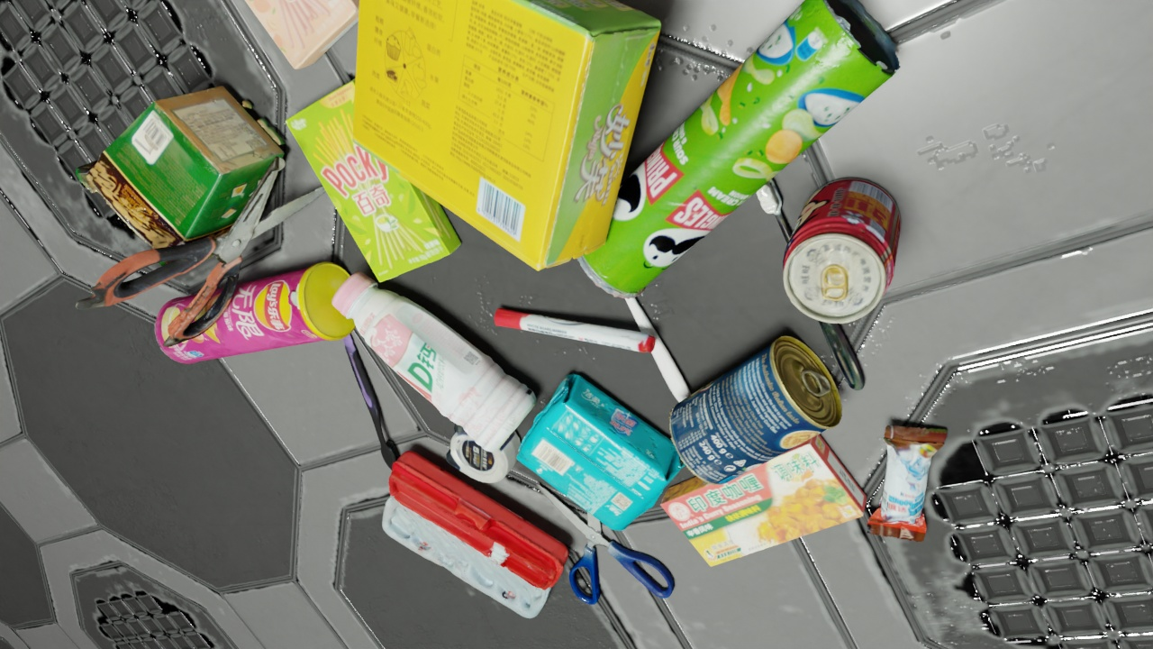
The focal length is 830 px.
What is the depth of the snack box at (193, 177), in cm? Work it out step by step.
Edges: (239, 101), (127, 226)
Actual size ≈ 14.2 cm
Size in the image = sqrt((239 - 127)^2 + (226 - 101)^2) = 168 px
Distance = focal length * actual size / size in the image = 830 * 14.2 / 168 = 70.2 cm
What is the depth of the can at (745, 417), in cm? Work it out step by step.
Edges: (683, 462), (827, 367)
Actual size ≈ 13.1 cm
Size in the image = sqrt((827 - 683)^2 + (462 - 367)^2) = 173 px
Distance = focal length * actual size / size in the image = 830 * 13.1 / 173 = 62.8 cm
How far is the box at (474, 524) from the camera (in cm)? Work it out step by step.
Edges: (388, 477), (557, 581)
Actual size ≈ 20.7 cm
Size in the image = sqrt((557 - 388)^2 + (581 - 477)^2) = 198 px
Distance = focal length * actual size / size in the image = 830 * 20.7 / 198 = 86.8 cm
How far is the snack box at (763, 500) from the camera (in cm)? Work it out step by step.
Edges: (679, 529), (849, 472)
Actual size ≈ 15.2 cm
Size in the image = sqrt((849 - 679)^2 + (529 - 472)^2) = 179 px
Distance = focal length * actual size / size in the image = 830 * 15.2 / 179 = 70.5 cm
